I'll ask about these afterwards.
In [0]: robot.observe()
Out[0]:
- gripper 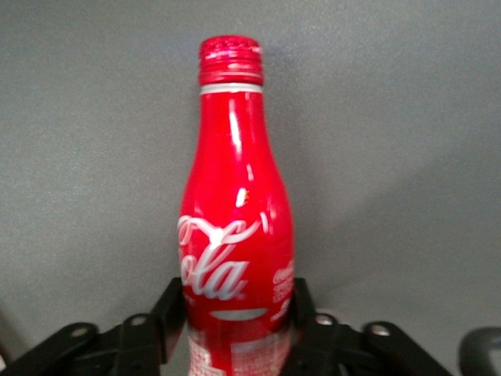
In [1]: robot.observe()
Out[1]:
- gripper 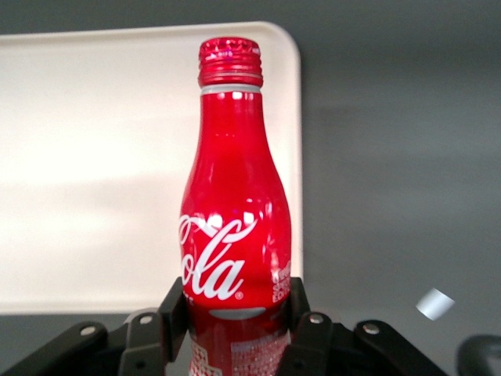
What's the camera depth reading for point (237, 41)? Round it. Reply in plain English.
Point (237, 41) sits about 12 cm away.

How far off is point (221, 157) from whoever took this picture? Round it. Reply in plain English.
I'd say 12 cm.

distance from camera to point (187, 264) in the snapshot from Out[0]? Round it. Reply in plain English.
Estimated at 12 cm.

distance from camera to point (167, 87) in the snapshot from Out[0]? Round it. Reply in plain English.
Its depth is about 15 cm.

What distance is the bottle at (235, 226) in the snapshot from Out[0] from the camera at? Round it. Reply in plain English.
11 cm.

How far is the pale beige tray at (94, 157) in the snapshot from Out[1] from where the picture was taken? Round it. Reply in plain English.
29 cm.

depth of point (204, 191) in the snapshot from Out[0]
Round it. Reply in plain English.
12 cm or so.

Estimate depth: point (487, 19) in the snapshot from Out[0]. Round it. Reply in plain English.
15 cm.

